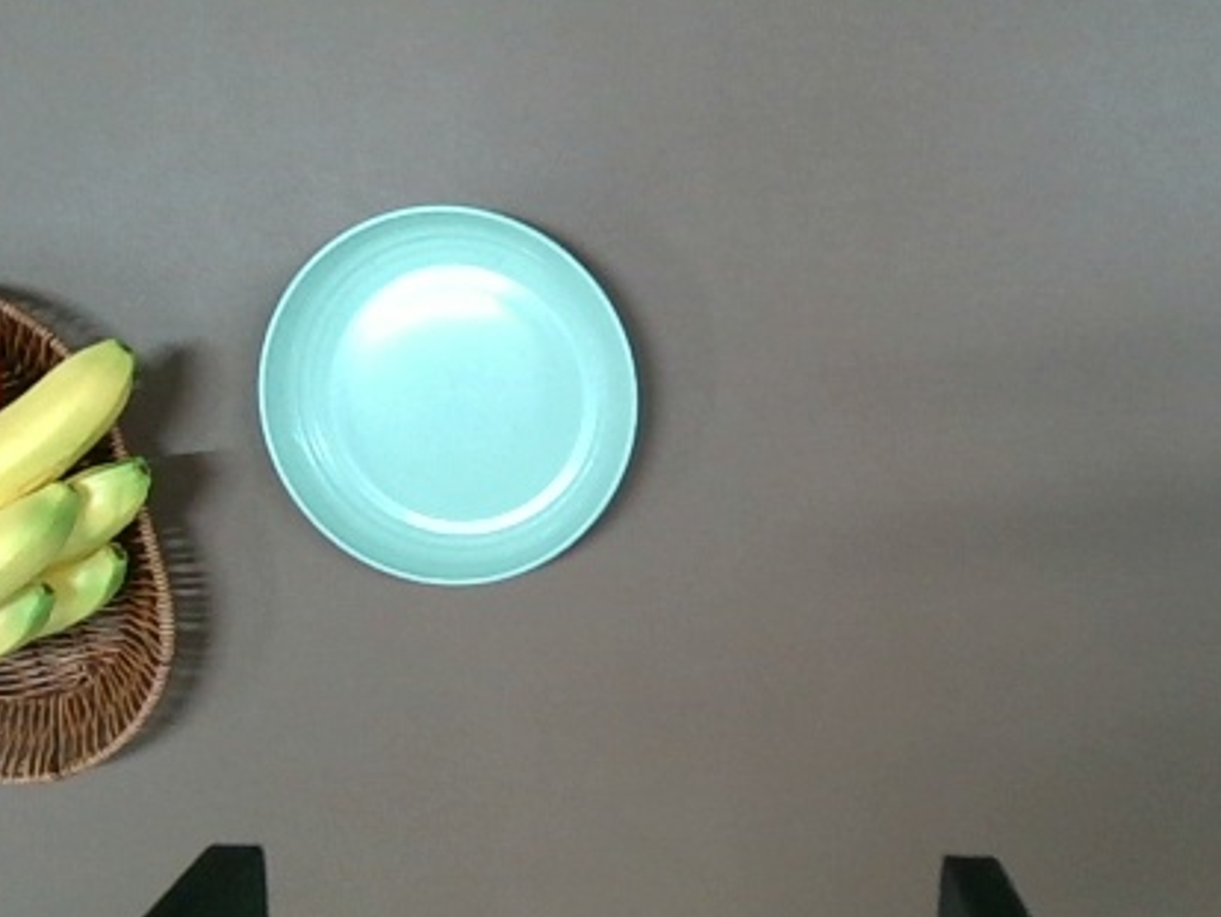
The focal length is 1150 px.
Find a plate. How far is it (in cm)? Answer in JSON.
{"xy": [446, 361], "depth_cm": 61.2}
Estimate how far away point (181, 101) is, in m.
0.59
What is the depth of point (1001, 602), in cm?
63.8
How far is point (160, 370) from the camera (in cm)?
61.9
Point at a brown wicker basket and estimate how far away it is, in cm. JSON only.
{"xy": [48, 712], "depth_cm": 64.9}
